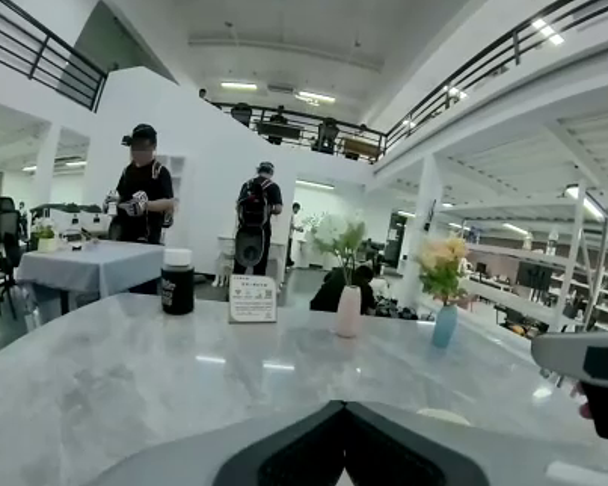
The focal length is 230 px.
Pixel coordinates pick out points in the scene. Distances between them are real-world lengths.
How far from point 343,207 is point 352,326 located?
529.0 centimetres

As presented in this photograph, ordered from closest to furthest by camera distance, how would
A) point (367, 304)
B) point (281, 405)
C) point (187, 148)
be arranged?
point (281, 405) < point (367, 304) < point (187, 148)

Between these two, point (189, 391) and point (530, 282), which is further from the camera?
point (530, 282)

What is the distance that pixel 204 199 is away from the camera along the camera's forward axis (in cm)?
350.9

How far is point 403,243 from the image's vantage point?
5264mm

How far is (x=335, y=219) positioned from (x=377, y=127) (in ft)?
20.688

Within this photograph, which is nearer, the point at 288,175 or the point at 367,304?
the point at 367,304

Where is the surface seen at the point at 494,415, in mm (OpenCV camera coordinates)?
(311, 278, 226)

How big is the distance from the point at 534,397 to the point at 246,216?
2.672m

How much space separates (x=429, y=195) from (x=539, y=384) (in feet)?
10.043

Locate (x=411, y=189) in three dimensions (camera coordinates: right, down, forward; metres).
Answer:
(2.503, -1.363, 5.132)

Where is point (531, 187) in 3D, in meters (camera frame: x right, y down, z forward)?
(4.112, -1.272, 3.045)

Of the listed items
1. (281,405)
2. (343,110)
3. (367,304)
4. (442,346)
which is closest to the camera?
(281,405)

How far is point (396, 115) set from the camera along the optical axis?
5.203 metres

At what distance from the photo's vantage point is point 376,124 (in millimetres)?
5721

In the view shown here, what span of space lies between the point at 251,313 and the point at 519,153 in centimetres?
371.2

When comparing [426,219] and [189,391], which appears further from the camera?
[426,219]

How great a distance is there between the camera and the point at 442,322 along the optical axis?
1.642 feet

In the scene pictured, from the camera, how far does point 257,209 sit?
2598 mm

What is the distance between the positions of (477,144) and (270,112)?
482.7 cm

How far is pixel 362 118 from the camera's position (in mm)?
6047

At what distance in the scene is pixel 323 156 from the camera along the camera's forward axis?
516.7 cm

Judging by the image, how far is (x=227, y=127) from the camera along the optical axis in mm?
3586
